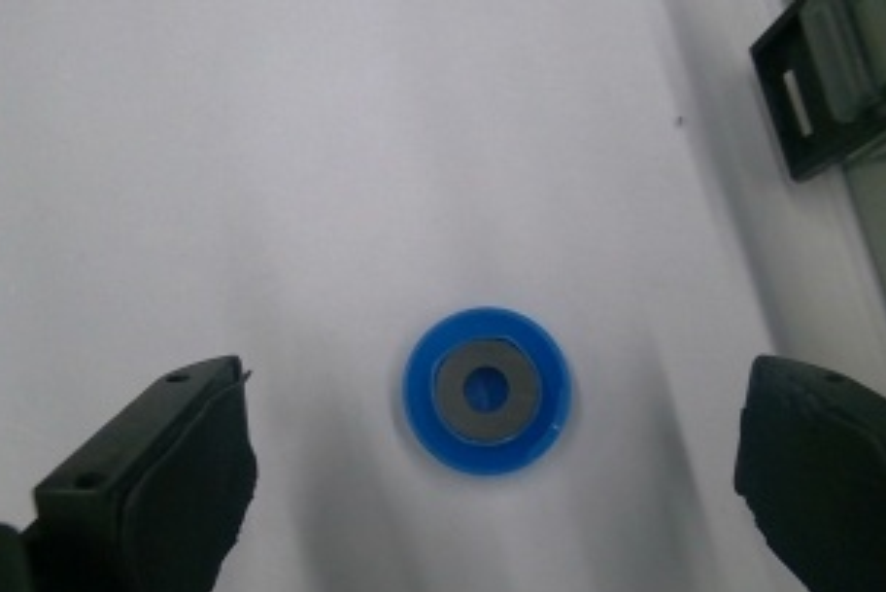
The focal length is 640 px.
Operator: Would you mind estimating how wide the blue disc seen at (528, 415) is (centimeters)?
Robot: 2.9 cm
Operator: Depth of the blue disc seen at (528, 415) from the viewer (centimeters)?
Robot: 10.9 cm
